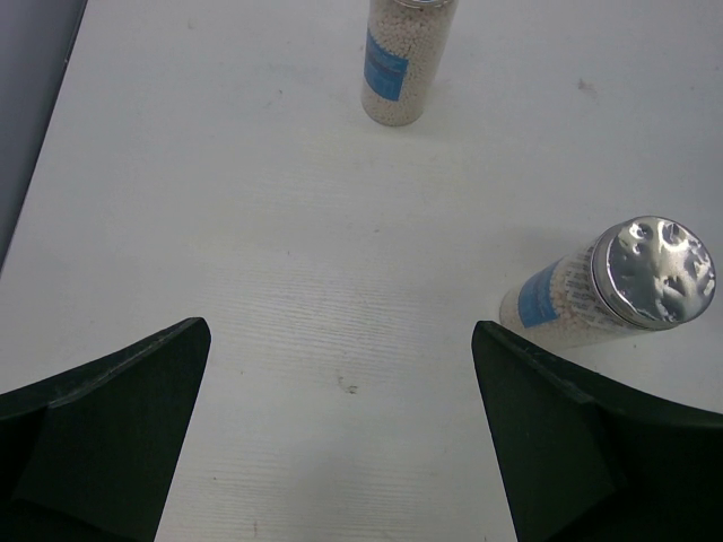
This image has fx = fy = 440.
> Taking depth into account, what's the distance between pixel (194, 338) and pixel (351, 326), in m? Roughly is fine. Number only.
0.21
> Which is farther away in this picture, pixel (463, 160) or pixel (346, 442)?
pixel (463, 160)
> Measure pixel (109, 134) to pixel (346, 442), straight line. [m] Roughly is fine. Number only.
0.32
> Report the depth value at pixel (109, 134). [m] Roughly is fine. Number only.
0.38
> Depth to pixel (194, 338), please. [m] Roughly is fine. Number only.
0.14
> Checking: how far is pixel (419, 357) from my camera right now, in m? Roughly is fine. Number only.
0.34
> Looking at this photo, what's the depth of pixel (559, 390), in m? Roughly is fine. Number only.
0.09
